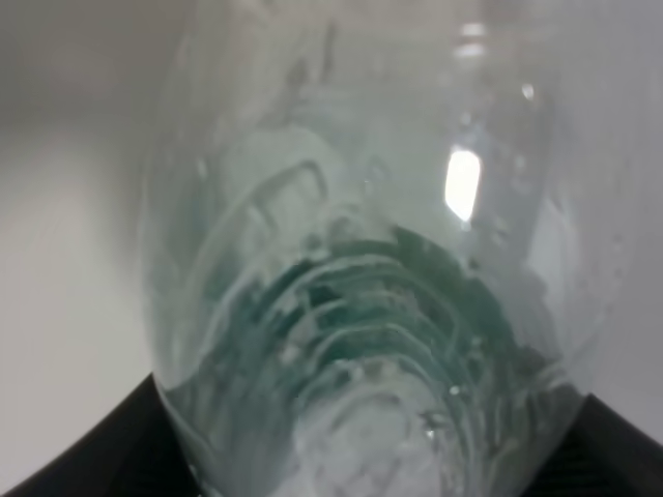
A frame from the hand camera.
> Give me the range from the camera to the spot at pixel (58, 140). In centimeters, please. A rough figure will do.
19 centimeters
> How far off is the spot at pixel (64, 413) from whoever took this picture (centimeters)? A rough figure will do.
19 centimeters
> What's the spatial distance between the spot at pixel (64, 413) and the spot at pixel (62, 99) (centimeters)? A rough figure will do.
10 centimeters
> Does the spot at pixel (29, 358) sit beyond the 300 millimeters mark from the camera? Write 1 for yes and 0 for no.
0
